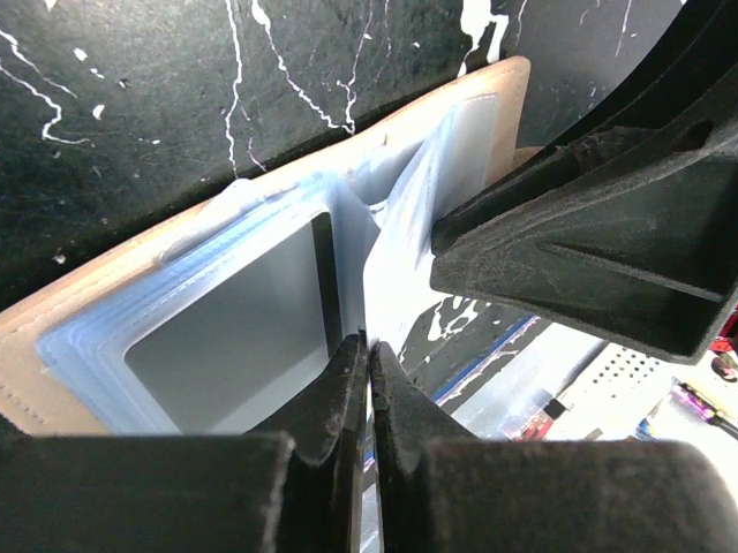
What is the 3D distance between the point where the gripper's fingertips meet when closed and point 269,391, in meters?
0.04

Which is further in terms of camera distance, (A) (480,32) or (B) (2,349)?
(A) (480,32)

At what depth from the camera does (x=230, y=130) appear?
10.1cm

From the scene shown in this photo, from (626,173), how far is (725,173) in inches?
0.91

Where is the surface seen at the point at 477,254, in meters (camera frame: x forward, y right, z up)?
(0.144, 0.032, 0.007)

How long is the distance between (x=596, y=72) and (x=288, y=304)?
15.4 cm

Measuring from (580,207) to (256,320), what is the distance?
90mm

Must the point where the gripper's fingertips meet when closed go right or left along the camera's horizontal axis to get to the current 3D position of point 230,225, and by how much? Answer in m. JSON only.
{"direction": "left", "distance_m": 0.030}

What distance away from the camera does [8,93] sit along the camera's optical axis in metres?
0.07

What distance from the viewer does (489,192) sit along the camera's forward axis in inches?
6.52

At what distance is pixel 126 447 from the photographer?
0.03 m

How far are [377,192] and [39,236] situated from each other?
80 mm

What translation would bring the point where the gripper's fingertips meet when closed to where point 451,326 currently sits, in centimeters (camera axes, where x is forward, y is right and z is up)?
(11.0, 4.3, -0.7)

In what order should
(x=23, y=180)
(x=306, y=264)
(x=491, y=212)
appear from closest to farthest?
(x=23, y=180) → (x=306, y=264) → (x=491, y=212)

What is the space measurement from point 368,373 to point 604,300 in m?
0.08

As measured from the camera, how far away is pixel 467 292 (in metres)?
0.15

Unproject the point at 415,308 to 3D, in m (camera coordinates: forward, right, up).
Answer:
(0.184, 0.017, -0.012)

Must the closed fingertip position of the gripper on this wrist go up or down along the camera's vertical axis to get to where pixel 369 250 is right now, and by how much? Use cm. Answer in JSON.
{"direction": "up", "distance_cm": 2.6}

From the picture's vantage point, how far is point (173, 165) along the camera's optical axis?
0.10m

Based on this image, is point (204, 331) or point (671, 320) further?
point (671, 320)

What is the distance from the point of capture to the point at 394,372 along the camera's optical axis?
107 mm

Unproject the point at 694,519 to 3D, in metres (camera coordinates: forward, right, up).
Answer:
(0.030, 0.020, -0.015)

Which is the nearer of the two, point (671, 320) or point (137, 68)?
point (137, 68)

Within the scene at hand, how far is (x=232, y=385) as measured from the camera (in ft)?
0.47

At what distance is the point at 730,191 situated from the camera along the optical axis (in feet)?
0.40

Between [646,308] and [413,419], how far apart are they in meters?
0.10

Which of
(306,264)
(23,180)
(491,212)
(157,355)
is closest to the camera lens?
(23,180)
